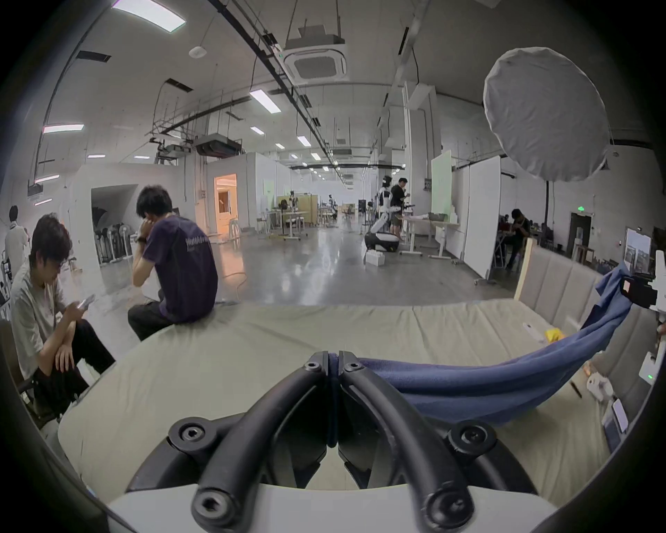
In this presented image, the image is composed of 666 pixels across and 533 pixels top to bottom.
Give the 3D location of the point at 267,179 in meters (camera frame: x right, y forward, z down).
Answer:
(-2.379, 6.500, -3.203)

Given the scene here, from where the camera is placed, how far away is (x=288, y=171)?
6805mm

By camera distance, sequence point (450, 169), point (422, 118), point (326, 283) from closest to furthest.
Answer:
point (326, 283), point (450, 169), point (422, 118)

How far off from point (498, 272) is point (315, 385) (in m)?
4.007

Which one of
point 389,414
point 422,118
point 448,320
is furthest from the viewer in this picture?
point 422,118

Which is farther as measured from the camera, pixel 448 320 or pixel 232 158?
pixel 232 158

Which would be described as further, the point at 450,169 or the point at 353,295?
the point at 450,169

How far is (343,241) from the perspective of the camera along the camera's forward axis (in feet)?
16.013

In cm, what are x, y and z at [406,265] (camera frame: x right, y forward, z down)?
(120.0, 311.0, -1.9)

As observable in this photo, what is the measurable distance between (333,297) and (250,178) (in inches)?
229.53

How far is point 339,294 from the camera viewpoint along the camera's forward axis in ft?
7.173

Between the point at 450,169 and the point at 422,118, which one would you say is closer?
the point at 450,169

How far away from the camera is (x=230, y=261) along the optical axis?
3525mm

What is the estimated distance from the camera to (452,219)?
3.233 meters

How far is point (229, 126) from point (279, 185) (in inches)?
117.02

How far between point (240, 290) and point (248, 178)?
526.4 centimetres

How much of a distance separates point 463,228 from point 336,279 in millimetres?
2504

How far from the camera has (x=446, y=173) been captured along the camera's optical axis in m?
3.215

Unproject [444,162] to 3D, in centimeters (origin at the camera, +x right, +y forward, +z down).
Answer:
(225.0, 323.3, -211.8)

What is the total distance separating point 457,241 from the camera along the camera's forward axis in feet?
10.903

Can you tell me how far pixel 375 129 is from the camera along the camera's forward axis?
6.185m

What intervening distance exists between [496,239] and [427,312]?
2.169m

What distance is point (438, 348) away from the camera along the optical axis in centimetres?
62.3
